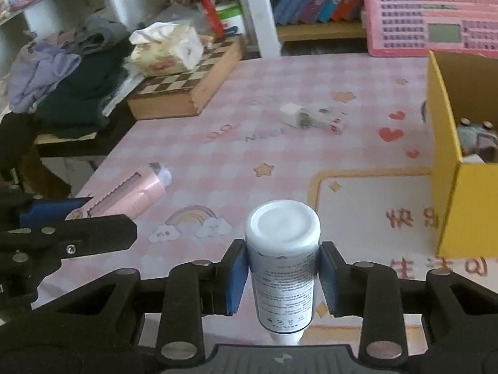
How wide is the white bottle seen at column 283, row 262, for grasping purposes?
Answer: 2.5 cm
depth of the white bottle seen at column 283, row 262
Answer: 12.0 cm
